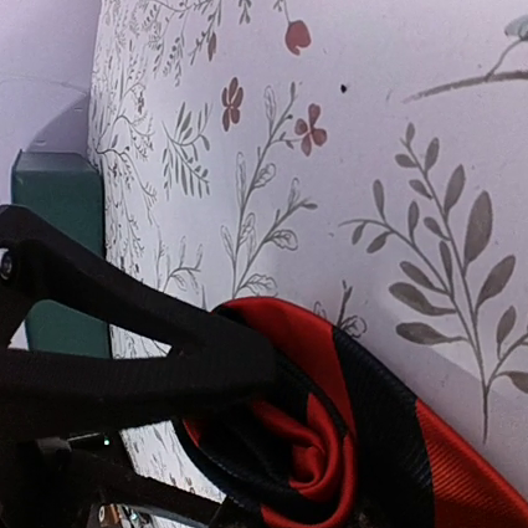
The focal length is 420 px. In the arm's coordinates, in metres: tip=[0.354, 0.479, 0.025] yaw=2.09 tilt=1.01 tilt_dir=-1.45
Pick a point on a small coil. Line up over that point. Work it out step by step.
Small coil: at (313, 455)
Going straight down, the gripper lands at: (340, 466)
Error right in the picture ≈ 0.014 m, after correcting for the viewing angle (in raw pixels, the point is left of the landing spot)
Error up in the picture ≈ 0.018 m
Picture right, in the arm's axes = (cos(yaw), sin(yaw)) = (cos(2.09), sin(2.09)) = (-0.496, 0.868)
Picture up, in the arm's axes = (-sin(yaw), cos(yaw)) = (-0.868, -0.496)
Move = error right × picture right + error up × picture up = 0.014 × (-0.496, 0.868) + 0.018 × (-0.868, -0.496) = (-0.023, 0.003) m
New position = tip + move = (0.354, 0.479) + (-0.023, 0.003) = (0.331, 0.482) m
Length of the move = √((-0.023)² + 0.003²) = 0.023 m
Lined up to begin with (within 0.02 m)? 0.023 ≥ 0.02, so no
